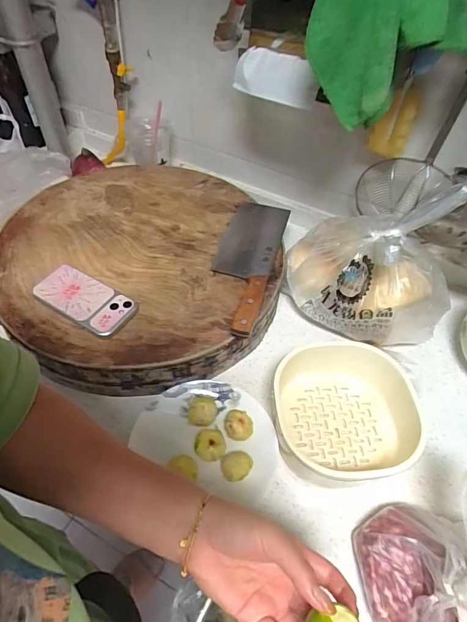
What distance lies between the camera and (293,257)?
2.177 ft

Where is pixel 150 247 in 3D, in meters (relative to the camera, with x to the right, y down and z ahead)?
(-0.140, -0.106, 0.680)

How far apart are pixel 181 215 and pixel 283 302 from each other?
0.241 meters

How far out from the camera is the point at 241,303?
23.07 inches

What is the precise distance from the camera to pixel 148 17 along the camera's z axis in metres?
0.648

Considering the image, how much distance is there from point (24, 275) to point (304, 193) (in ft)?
1.751

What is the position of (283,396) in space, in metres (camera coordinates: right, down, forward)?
(0.072, 0.122, 0.579)

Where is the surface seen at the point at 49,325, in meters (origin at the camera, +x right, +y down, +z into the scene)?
(-0.259, 0.020, 0.569)

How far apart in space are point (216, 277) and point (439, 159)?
39.7 centimetres

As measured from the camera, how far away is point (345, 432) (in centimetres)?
55.3

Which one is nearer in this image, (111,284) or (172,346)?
(172,346)

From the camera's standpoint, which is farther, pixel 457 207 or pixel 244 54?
pixel 244 54

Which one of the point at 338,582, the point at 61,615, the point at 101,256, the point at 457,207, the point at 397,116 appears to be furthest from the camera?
the point at 101,256

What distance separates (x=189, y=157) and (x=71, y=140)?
33.6cm

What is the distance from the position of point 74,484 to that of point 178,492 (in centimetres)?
8.1

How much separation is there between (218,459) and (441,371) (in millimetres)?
370

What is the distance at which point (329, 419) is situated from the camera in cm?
56.5

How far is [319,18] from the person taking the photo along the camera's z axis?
1.345 feet

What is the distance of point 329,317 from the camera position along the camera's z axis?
0.603 m

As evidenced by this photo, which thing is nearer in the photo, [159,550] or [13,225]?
[159,550]

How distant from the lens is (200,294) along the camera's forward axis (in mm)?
616

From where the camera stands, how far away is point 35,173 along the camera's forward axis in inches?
31.75

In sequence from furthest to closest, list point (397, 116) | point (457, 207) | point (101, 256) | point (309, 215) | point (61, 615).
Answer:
point (309, 215), point (101, 256), point (397, 116), point (457, 207), point (61, 615)
